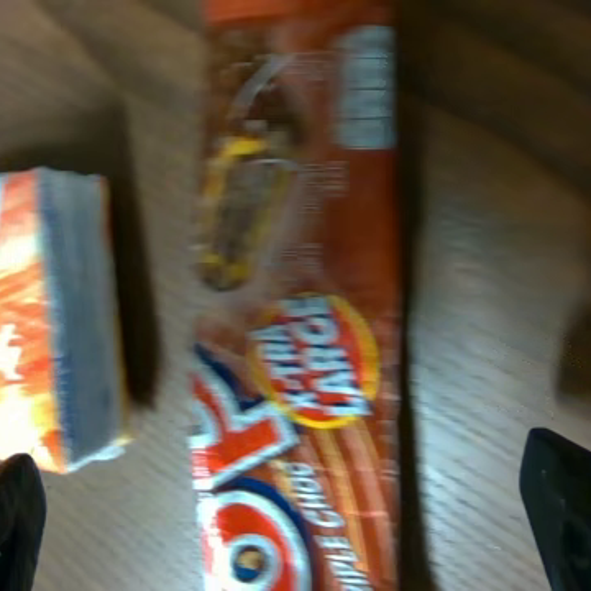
Move the end effector until it points at the long orange-brown snack bar @ (294, 368) — how far in each direction, sideways and vertical? [inches]
right by 0.2; up by 0.5

Say whether I should move up or down, in my camera's view, to point at the packet @ (5, 232).
up

Is the packet @ (5, 232) sitting left or right of the fingertips?
left

Question for the scene: gripper goes 0.9 inches ahead in its facing direction — is the packet @ (5, 232) still beyond it? Write 1 for yes and 0 for no.
1

Distance the end effector must still advance to come level with the long orange-brown snack bar @ (294, 368)? [inches] Number only.
0.8

